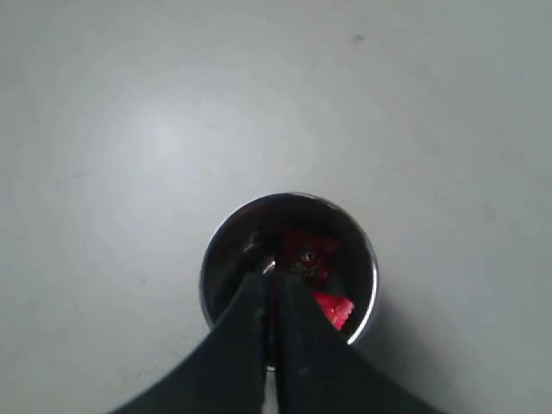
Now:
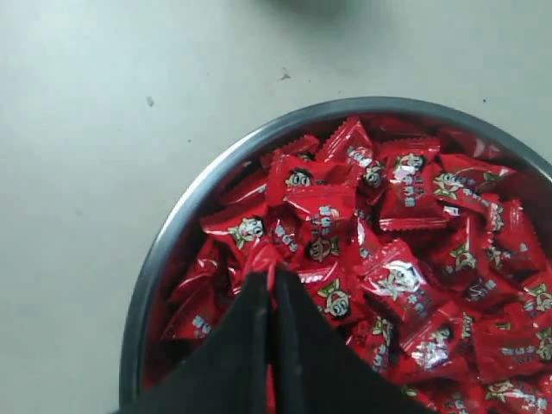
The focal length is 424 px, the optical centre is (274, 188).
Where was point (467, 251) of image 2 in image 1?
out of view
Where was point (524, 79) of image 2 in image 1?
out of view
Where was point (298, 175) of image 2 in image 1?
out of view
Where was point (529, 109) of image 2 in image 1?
out of view
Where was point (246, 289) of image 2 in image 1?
on the gripper
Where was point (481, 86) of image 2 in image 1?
out of view
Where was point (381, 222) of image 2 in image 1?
out of view
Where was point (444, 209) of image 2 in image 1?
out of view
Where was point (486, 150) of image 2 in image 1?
out of view
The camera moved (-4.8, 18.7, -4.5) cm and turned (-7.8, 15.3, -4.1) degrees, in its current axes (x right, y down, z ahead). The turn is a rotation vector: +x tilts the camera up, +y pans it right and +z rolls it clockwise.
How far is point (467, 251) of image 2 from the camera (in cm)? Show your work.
In image 1: out of view, so can't triangulate
Estimated depth: about 19.5 cm
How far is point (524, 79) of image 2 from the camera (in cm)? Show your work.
In image 1: out of view, so can't triangulate
Estimated depth: about 26.8 cm
